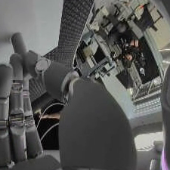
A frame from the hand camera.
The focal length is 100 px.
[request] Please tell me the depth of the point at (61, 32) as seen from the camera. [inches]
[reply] approximately 8.0 inches
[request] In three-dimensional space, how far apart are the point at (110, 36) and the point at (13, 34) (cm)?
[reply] approximately 248.0 centimeters
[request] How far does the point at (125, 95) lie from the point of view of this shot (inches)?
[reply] approximately 131.6 inches
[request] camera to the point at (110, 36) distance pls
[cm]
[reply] approximately 233.5 centimeters
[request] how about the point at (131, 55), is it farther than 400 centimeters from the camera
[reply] no
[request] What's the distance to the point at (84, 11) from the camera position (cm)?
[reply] approximately 20.0 centimeters
